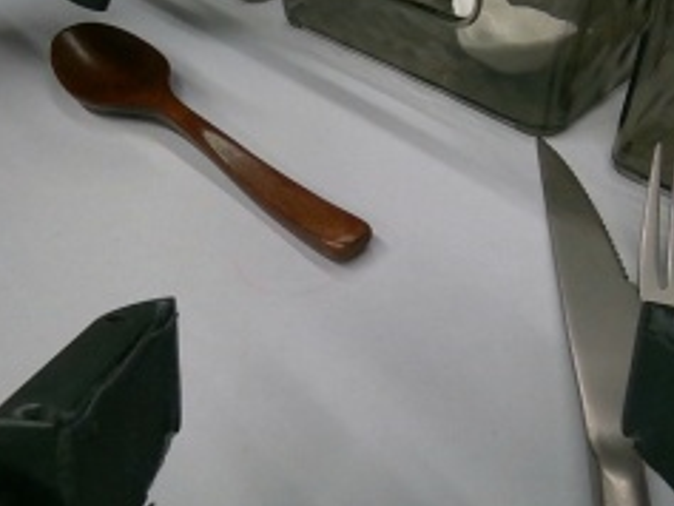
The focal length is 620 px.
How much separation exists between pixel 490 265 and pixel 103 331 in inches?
4.81

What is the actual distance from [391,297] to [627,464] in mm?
73

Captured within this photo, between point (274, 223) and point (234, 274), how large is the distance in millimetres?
24

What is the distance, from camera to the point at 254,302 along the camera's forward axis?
178mm

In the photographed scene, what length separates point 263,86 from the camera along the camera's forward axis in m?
0.260

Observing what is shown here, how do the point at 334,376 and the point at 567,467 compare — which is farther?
the point at 334,376

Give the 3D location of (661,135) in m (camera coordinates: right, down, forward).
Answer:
(0.096, -0.035, 0.184)

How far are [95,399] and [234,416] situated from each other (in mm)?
89

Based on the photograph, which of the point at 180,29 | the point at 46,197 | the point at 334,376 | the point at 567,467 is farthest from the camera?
the point at 180,29

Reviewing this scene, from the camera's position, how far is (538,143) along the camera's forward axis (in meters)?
0.215

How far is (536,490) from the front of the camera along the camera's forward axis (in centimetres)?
13.2

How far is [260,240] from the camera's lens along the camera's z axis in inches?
7.71

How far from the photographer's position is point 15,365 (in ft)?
0.558

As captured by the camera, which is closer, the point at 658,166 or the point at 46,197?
the point at 658,166

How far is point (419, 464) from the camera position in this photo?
13.8 cm

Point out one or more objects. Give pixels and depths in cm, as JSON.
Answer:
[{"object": "steel knife", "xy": [592, 316], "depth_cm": 16.0}]

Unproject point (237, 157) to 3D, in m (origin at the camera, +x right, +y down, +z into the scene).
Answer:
(-0.034, -0.033, 0.216)

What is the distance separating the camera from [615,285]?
0.166 metres
